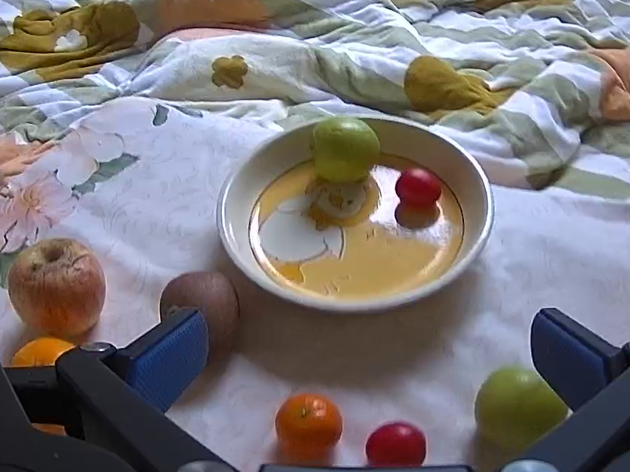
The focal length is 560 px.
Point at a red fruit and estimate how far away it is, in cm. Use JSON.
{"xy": [417, 188], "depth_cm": 41.1}
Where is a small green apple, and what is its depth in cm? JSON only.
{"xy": [516, 409], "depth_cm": 26.5}
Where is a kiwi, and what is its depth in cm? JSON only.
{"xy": [207, 292], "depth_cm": 32.8}
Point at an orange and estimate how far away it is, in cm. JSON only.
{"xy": [306, 419], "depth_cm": 27.5}
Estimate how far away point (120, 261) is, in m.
0.395
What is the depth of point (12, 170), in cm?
77.5
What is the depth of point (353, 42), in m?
0.954
